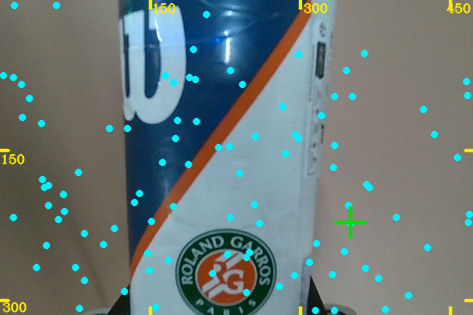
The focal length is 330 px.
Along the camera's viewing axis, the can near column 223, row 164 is 82mm out.
